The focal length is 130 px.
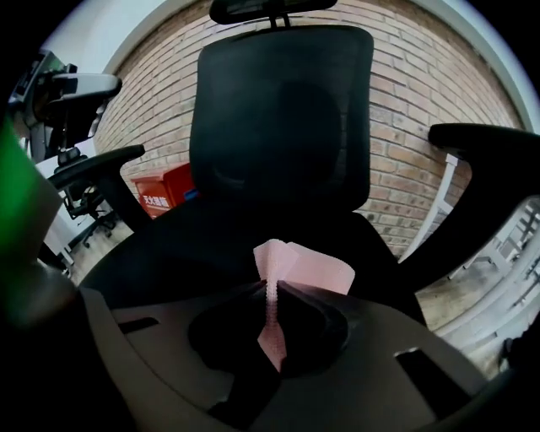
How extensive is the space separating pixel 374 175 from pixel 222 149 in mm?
550

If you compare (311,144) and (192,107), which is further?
(192,107)

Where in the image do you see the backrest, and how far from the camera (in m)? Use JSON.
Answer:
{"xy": [283, 110], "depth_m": 0.252}

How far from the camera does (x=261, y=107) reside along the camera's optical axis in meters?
0.26

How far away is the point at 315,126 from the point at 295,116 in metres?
0.05

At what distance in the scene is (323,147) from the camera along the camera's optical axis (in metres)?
0.25

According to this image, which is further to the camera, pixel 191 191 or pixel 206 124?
pixel 191 191

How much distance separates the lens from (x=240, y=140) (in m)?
0.29

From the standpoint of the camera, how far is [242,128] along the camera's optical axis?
276mm

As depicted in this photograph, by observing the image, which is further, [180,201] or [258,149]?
[180,201]

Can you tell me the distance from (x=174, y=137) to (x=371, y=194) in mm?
984

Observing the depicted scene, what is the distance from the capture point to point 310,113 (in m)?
0.24

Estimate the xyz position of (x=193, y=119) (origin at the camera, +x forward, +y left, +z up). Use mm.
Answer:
(274, 223, 271)

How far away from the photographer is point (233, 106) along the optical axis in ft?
0.83

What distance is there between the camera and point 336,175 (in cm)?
26.9

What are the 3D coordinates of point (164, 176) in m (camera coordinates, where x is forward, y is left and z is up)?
(0.372, 0.398, 0.141)

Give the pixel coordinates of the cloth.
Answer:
[310, 271]

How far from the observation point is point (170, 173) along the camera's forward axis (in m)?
0.40

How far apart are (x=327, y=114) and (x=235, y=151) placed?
0.23 meters
